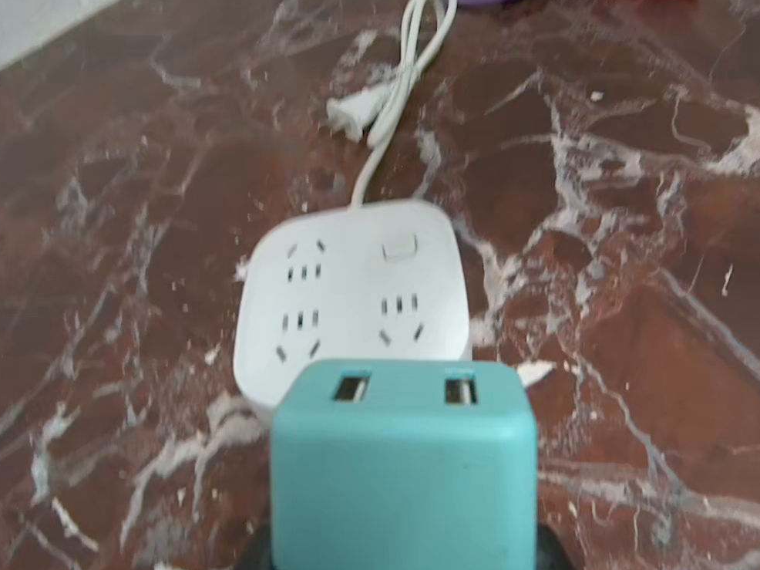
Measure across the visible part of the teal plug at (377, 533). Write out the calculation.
Physical span ≈ 3.9 cm
Opposite edges: (272, 533), (536, 533)
Apparent span = 536 - 272 = 264 px
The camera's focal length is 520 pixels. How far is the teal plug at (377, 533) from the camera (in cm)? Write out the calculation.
Distance = focal length × physical span / apparent span = 520 × 3.9 / 264 = 7.7 cm
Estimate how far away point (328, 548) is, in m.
0.08
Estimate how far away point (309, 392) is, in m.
0.08
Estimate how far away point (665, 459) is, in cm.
19.2
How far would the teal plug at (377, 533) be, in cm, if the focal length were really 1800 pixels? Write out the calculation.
Distance = focal length × physical span / apparent span = 1800 × 3.9 / 264 = 26.6 cm
